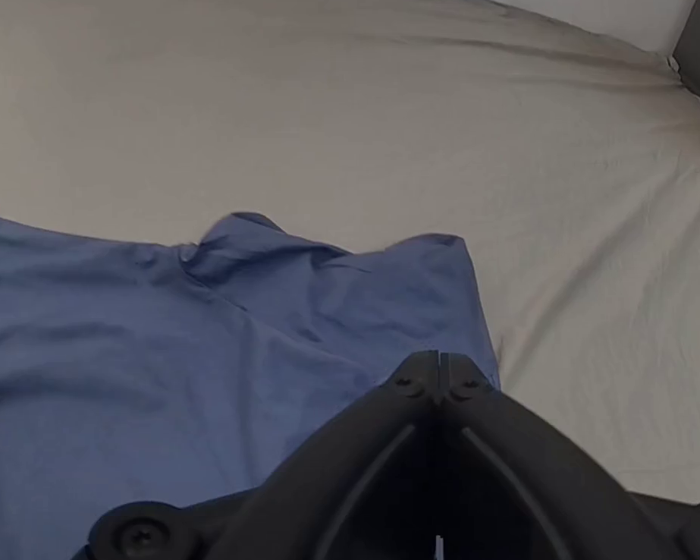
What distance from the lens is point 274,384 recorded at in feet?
0.915

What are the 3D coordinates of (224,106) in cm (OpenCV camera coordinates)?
(-14.9, -18.8, 45.5)

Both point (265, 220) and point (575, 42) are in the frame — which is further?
point (575, 42)

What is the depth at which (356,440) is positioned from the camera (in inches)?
3.25

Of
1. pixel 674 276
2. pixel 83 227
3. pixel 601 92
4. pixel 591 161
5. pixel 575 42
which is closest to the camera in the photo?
pixel 83 227

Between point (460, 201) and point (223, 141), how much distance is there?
248mm

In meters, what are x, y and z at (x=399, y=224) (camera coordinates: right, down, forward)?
(0.043, -0.049, 0.378)

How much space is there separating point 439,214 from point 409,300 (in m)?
0.113

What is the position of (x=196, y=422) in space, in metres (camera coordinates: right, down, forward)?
(-0.097, 0.091, 0.258)

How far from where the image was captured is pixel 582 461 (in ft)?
0.216

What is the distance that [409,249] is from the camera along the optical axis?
0.341 meters

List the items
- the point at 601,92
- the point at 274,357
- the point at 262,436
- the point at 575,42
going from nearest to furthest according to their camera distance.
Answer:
1. the point at 262,436
2. the point at 274,357
3. the point at 601,92
4. the point at 575,42

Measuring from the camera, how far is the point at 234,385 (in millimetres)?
276

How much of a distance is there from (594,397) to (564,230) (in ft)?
0.598

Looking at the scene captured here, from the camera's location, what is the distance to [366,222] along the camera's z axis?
0.375 m

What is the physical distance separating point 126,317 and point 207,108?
268 millimetres

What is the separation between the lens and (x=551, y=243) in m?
0.381

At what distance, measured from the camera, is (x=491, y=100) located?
53.9 centimetres

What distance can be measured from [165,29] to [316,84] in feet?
0.964

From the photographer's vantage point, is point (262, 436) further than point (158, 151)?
No

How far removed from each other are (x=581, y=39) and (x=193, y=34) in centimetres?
87.7

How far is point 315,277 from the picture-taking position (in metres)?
0.323

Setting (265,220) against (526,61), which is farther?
(526,61)
